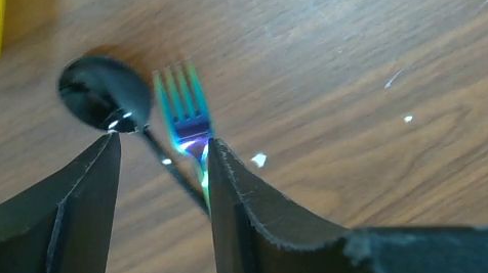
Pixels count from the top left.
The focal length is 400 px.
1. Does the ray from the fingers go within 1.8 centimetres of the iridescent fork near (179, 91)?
no
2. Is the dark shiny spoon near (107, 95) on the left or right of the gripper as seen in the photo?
left
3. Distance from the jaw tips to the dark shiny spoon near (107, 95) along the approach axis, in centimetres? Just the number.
4.0
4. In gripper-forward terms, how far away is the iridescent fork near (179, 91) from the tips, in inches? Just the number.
2.1
